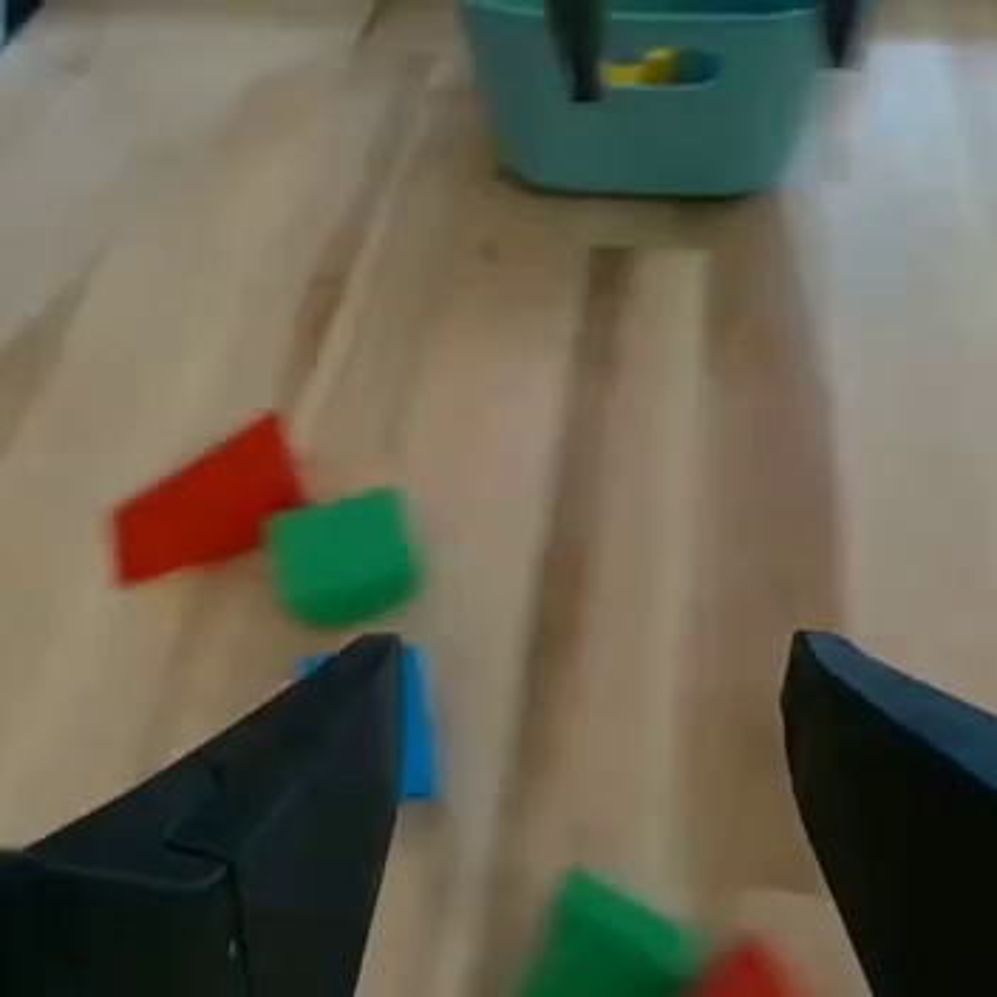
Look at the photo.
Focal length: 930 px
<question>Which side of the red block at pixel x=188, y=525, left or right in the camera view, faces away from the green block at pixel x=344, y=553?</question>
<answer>left</answer>
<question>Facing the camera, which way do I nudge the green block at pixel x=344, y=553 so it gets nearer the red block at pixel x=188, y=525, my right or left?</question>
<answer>right</answer>
